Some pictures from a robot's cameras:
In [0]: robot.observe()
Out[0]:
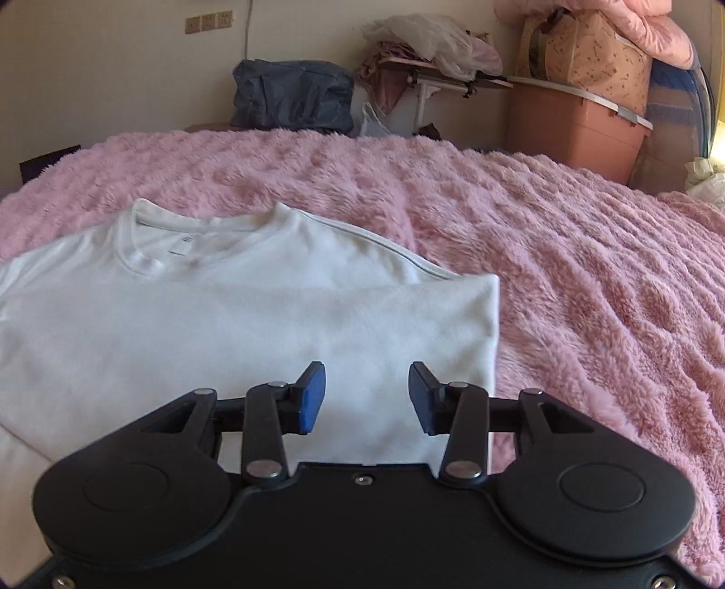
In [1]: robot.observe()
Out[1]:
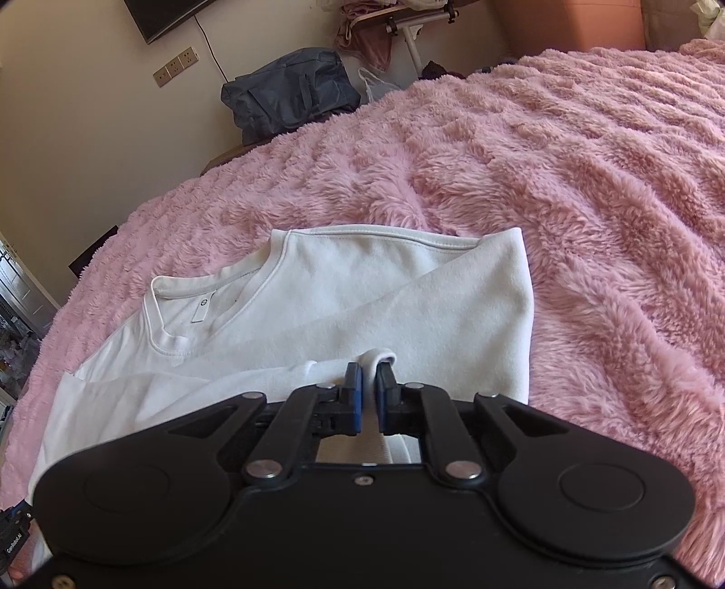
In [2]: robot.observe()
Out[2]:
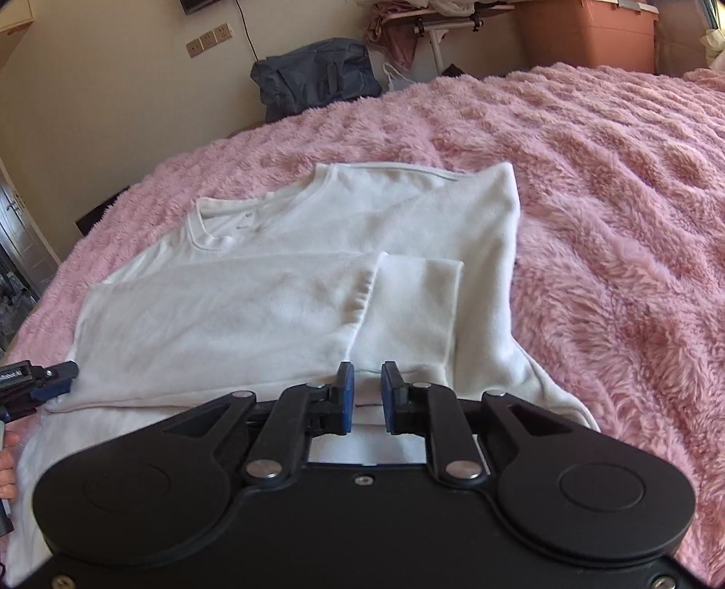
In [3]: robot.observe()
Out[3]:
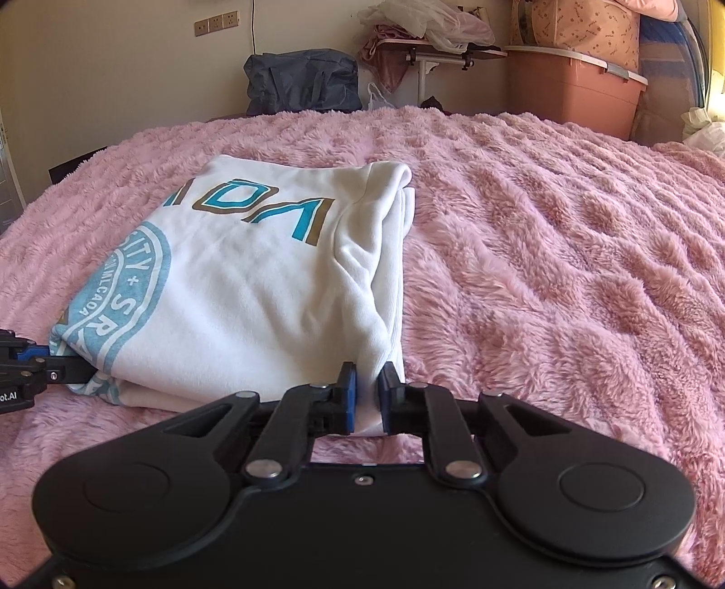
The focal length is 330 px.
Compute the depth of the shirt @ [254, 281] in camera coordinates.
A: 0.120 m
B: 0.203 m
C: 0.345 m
B
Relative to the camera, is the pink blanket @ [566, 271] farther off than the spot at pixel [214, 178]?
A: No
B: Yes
A
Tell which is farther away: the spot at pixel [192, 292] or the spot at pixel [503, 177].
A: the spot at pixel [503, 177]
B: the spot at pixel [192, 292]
A
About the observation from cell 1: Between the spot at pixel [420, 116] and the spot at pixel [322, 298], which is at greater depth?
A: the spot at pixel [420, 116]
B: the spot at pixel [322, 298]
A
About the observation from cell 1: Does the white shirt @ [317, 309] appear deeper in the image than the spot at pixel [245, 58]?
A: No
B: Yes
A
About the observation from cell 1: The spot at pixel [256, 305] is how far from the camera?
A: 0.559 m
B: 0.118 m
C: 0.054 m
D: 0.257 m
D
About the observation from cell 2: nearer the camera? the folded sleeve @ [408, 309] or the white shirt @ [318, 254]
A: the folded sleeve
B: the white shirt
A
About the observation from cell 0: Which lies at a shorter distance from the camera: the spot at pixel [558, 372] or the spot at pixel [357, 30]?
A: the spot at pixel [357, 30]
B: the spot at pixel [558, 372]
B
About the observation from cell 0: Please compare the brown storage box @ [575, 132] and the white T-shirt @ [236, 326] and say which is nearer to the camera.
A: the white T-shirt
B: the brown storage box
A
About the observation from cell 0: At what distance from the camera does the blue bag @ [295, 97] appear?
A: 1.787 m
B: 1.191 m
B
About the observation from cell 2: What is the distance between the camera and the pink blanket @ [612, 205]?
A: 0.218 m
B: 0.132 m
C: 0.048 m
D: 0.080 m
A
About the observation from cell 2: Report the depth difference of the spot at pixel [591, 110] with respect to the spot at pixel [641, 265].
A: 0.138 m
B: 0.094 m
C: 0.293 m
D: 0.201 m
D
